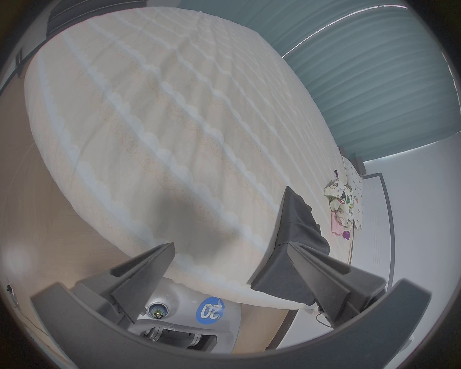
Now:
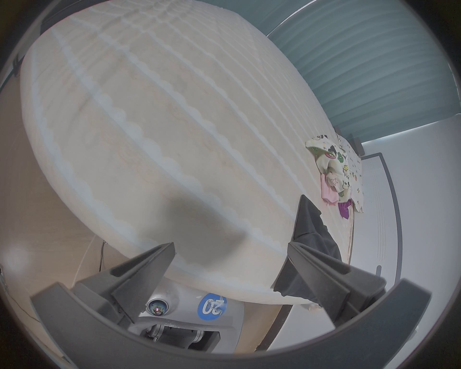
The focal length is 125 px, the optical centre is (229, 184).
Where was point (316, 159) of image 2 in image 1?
[330, 202]
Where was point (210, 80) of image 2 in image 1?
[281, 169]
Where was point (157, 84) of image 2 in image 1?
[259, 190]
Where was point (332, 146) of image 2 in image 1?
[343, 192]
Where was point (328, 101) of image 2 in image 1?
[335, 123]
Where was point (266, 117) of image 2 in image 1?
[306, 187]
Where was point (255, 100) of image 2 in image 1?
[301, 173]
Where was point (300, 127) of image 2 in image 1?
[321, 177]
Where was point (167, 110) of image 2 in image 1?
[269, 215]
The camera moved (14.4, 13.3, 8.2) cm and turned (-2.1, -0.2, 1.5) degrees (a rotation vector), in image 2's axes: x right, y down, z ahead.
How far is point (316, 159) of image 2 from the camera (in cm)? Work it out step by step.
In image 1: (330, 202)
Lens distortion: too large to triangulate
Estimated depth ≈ 37.0 cm
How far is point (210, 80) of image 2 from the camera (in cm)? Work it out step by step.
In image 1: (281, 169)
Lens distortion: too large to triangulate
Estimated depth ≈ 17.4 cm
